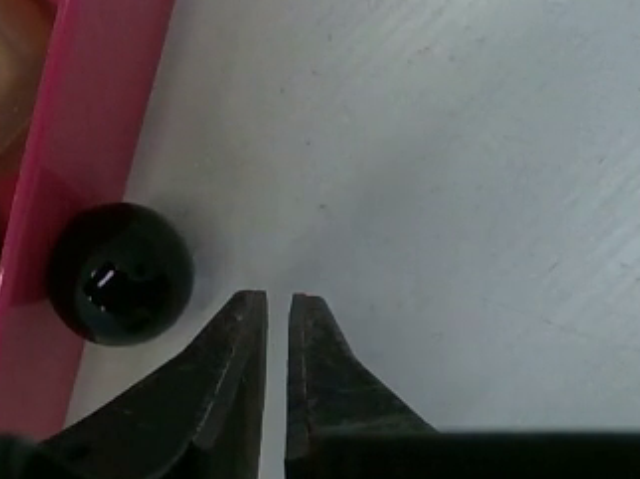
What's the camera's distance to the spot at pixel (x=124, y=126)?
Approx. 6.7 in.
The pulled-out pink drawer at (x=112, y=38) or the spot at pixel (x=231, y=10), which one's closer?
The pulled-out pink drawer at (x=112, y=38).
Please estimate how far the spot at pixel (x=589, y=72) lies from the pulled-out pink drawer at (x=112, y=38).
Approx. 3.7 in.
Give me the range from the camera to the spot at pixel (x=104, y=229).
Approx. 6.0 in.
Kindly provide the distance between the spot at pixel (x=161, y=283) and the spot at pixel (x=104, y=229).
Approx. 0.6 in.
